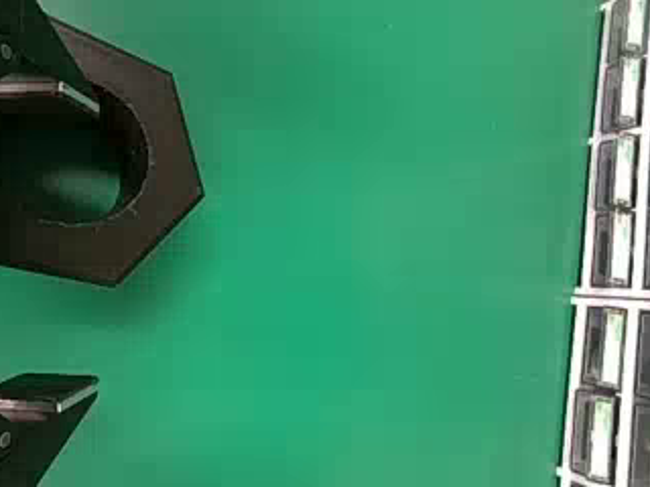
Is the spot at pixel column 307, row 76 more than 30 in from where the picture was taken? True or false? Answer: false
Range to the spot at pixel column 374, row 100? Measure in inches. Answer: about 13.5 in
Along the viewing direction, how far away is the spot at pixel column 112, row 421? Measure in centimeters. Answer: about 24.0 cm
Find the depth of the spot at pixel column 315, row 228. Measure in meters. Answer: about 0.310 m
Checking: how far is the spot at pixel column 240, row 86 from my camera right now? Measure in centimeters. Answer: about 29.0 cm
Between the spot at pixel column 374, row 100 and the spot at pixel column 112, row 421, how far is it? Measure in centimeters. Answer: about 28.4 cm
